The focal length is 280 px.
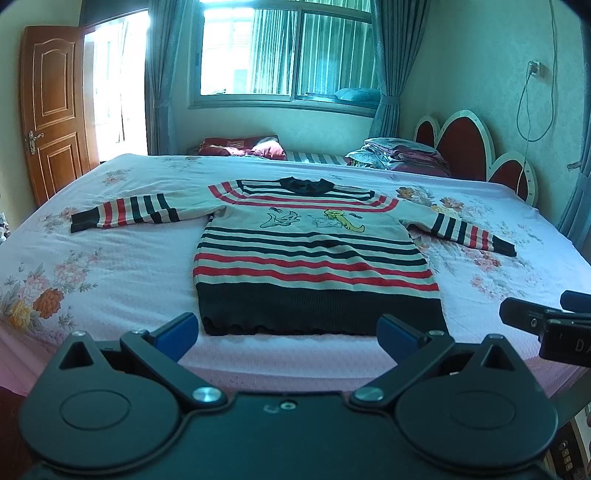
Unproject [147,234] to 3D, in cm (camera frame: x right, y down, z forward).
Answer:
(-29.0, -3.3, 51.2)

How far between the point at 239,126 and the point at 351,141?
3.236 ft

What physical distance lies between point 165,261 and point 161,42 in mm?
2132

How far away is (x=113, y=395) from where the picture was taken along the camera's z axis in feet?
0.169

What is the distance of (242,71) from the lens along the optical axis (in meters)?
2.034

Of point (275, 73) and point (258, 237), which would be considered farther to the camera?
point (275, 73)

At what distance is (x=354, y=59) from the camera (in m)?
1.981

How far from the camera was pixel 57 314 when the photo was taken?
0.303 metres

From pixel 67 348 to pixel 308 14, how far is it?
2.635m

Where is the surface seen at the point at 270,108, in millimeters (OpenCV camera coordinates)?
(-163, -1192, 2092)

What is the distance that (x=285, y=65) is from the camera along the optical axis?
1.988m

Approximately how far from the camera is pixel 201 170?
85.3cm

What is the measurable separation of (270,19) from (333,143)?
128.8 cm

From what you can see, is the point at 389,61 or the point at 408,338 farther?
the point at 389,61

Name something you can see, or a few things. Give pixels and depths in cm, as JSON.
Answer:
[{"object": "scalloped red headboard", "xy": [477, 148], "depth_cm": 138.5}, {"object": "bed", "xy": [110, 266], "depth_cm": 41.9}, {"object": "sweater", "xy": [314, 255], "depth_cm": 49.6}]

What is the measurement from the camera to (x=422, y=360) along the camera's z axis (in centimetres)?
7.4

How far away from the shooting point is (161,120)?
6.283ft
